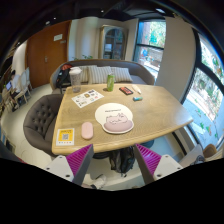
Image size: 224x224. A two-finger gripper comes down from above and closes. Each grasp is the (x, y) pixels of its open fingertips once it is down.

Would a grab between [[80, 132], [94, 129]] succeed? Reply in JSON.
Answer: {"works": true}

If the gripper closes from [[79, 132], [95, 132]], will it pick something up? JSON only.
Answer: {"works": true}

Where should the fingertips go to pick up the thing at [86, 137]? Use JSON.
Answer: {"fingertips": [[79, 131], [95, 131]]}

